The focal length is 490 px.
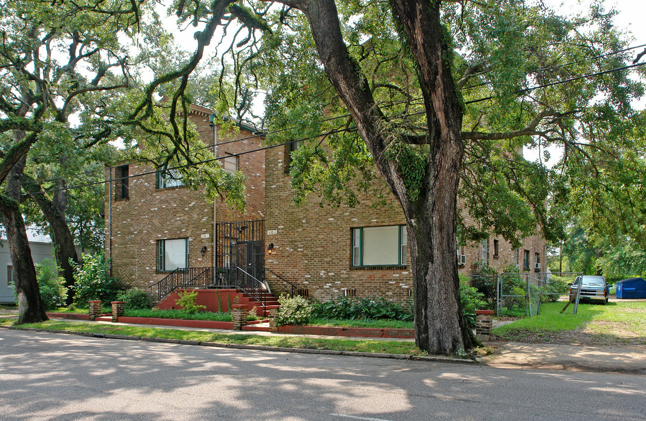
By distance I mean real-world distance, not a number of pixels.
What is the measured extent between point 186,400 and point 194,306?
13.3 meters

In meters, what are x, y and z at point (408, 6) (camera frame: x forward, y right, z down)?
(9.66, 1.70, -4.04)

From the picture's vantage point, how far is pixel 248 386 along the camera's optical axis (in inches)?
282

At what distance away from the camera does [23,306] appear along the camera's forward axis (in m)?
18.8

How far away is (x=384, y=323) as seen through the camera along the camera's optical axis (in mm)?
14500

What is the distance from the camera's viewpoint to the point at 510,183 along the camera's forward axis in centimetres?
1474

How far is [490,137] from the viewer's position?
12039 millimetres

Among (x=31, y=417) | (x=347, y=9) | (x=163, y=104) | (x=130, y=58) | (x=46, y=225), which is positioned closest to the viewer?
(x=31, y=417)

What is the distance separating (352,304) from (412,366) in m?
7.23

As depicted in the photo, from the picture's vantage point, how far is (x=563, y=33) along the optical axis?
10.9 meters

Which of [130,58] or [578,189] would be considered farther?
[130,58]

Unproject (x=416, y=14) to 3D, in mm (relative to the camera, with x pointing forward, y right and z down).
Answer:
(9672, 1851, -3893)

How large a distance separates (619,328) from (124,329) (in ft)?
51.9

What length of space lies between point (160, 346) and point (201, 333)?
1.97m

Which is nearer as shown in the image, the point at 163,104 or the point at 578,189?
the point at 578,189

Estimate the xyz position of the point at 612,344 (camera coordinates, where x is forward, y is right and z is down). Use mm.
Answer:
(12102, 7193, 3317)

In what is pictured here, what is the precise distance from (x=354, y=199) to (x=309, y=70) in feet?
13.0

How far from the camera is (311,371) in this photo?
28.4ft

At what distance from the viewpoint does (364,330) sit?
44.7 ft

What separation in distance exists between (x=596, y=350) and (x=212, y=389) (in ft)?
29.2

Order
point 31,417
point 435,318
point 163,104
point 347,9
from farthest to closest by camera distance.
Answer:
point 163,104 > point 347,9 > point 435,318 > point 31,417

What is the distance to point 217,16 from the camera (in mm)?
12938

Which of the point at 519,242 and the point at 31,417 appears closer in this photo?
the point at 31,417
